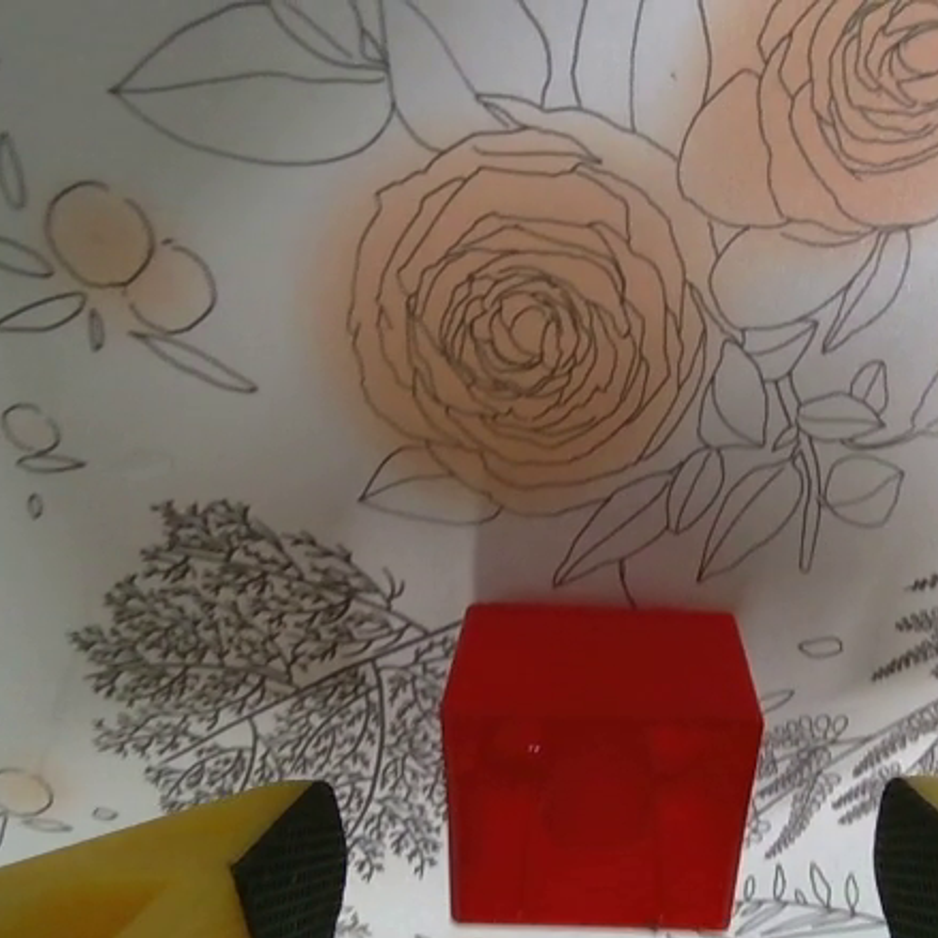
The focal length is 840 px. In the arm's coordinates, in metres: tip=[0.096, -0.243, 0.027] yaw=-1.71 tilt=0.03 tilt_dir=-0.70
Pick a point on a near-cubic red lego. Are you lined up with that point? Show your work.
Near-cubic red lego: at (597, 765)
Where the gripper would land: (608, 818)
Error right in the picture ≈ -0.002 m
Error up in the picture ≈ 0.012 m
Picture right, in the arm's axes = (cos(yaw), sin(yaw)) = (cos(-1.71), sin(-1.71)) = (-0.139, -0.990)
Picture up, in the arm's axes = (-sin(yaw), cos(yaw)) = (0.990, -0.139)
Move = error right × picture right + error up × picture up = -0.002 × (-0.139, -0.990) + 0.012 × (0.990, -0.139) = (0.012, 0.000) m
Target = tip + move = (0.096, -0.243) + (0.012, 0.000) = (0.108, -0.243) m
Distance to move = √(0.012² + 0.000²) = 0.012 m
Lined up (within 0.02 m)? 0.012 < 0.02, so yes
